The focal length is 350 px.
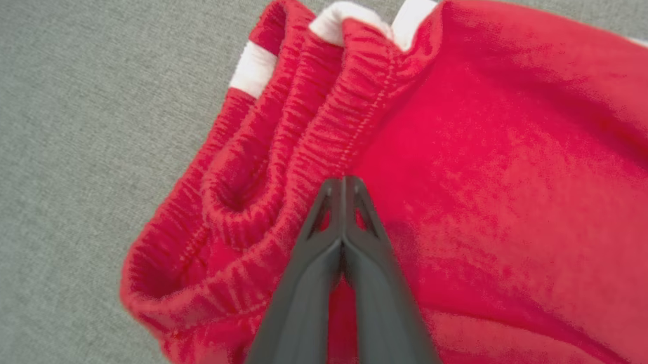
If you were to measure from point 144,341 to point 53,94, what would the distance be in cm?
13.0

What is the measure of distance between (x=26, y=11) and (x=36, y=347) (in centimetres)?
17.7

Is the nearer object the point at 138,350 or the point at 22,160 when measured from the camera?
the point at 138,350

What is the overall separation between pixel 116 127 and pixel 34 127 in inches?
1.85

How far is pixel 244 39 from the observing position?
6.42 inches

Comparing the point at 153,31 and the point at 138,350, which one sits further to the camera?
the point at 153,31

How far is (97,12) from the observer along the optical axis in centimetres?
17.7

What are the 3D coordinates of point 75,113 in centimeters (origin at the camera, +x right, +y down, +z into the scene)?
(-12.3, -3.3, 16.8)

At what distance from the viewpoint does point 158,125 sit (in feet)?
0.527

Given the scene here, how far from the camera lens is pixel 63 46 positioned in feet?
0.577

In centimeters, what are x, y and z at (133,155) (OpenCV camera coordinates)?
(-8.8, -1.2, 16.0)

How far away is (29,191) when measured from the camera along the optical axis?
0.542 ft

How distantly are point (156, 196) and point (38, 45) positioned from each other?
114 mm

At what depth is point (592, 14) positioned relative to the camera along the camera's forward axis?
5.87 inches

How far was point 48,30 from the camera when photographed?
17.9 centimetres

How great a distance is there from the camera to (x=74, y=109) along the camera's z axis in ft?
0.552

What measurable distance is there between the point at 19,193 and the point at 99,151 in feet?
0.153

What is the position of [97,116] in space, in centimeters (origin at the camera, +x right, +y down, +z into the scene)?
(-11.0, -3.2, 16.6)

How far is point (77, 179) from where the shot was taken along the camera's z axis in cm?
16.2

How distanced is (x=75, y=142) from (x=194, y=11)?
87mm
